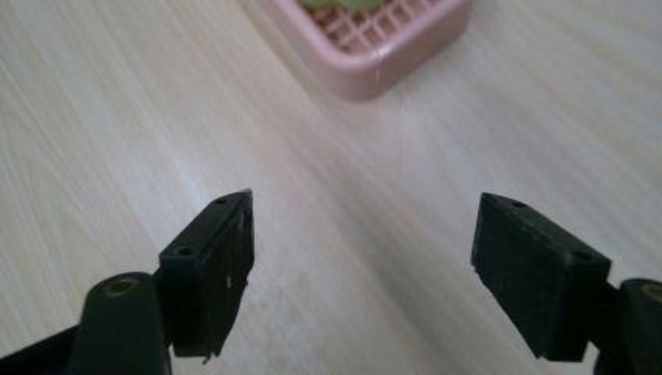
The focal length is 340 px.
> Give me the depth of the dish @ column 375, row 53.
0.146 m.
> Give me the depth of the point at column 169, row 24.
0.200 m.
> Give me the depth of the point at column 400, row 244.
0.165 m.
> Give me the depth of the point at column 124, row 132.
0.192 m.
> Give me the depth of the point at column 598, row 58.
0.166 m.
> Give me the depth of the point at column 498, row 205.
0.086 m.
